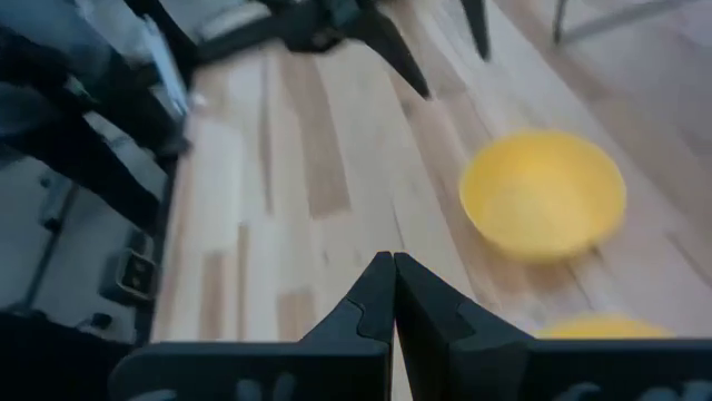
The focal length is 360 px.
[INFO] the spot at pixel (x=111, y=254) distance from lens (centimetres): 37.6
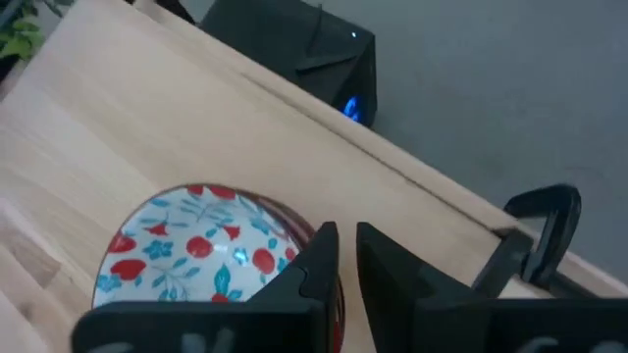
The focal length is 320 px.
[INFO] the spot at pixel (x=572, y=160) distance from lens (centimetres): 106.3
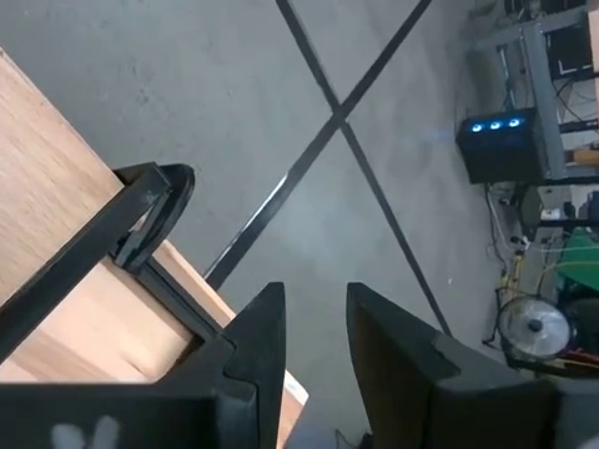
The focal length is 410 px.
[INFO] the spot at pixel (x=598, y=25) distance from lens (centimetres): 234.5
